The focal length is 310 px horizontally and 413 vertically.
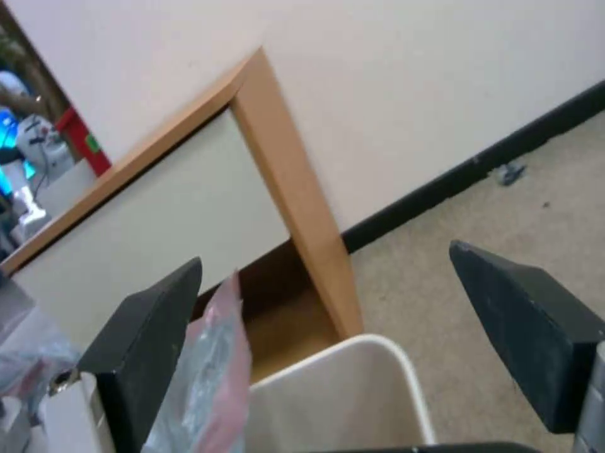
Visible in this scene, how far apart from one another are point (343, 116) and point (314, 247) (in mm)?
325

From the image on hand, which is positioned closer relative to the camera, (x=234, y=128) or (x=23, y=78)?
(x=234, y=128)

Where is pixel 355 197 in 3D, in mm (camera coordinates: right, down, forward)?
(141, -58, 803)

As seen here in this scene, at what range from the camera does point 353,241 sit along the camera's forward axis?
843 mm

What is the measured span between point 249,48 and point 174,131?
361mm

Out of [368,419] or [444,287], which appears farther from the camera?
[444,287]

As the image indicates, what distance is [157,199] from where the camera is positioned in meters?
0.40

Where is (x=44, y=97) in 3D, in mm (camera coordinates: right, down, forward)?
(-913, -344, 1086)

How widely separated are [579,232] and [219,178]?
0.63 metres

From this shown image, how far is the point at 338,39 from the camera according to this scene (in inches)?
25.91

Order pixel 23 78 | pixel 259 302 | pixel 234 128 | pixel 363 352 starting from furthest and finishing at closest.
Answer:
pixel 23 78 → pixel 259 302 → pixel 234 128 → pixel 363 352

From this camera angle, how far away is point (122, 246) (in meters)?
0.43

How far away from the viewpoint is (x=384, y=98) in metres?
0.71

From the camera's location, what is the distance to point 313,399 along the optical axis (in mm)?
328

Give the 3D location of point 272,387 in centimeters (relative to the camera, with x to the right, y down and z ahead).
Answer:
(-3.2, 13.1, 33.2)

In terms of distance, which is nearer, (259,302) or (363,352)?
(363,352)

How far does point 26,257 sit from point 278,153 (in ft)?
1.22

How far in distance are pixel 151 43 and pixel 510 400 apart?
81.3cm

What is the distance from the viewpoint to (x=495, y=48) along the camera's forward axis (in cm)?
67.4

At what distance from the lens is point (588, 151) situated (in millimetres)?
653

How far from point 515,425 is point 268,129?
1.536ft

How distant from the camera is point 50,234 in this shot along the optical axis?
1.355 ft

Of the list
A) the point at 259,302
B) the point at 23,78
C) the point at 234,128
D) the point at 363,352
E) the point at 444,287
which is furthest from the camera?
the point at 23,78
